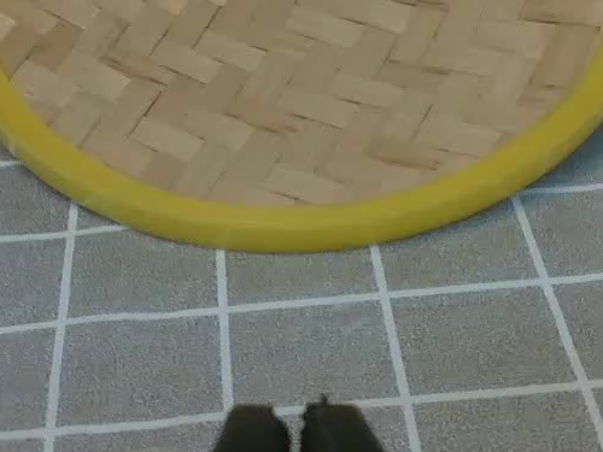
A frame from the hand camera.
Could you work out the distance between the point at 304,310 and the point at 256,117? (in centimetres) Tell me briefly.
Around 8 cm.
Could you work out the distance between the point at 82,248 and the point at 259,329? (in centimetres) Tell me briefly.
Around 7 cm.
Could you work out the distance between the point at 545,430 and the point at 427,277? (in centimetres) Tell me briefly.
Around 6 cm.
